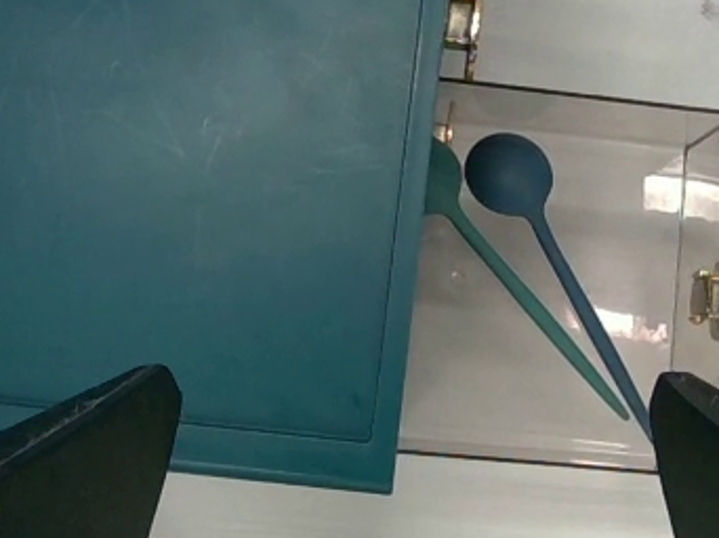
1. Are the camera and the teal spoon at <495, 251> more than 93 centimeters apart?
no
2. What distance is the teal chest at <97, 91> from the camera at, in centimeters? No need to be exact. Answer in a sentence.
From where the picture was taken, the teal chest at <97, 91> is about 27 centimeters away.
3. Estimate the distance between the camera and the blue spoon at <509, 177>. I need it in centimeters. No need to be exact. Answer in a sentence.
From where the picture was taken, the blue spoon at <509, 177> is about 39 centimeters away.
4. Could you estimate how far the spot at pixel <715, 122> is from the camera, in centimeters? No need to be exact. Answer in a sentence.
Relative to the camera, the spot at pixel <715, 122> sits at a depth of 48 centimeters.
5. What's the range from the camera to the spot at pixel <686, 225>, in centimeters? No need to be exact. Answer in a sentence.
Measured from the camera, the spot at pixel <686, 225> is 48 centimeters away.
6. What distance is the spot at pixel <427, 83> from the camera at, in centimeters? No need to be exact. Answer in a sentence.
From the lens, the spot at pixel <427, 83> is about 26 centimeters away.
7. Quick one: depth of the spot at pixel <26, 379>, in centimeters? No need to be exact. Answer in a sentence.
Seen from the camera, the spot at pixel <26, 379> lies at a depth of 26 centimeters.
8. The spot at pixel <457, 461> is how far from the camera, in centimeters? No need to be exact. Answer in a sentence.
The range from the camera to the spot at pixel <457, 461> is 47 centimeters.
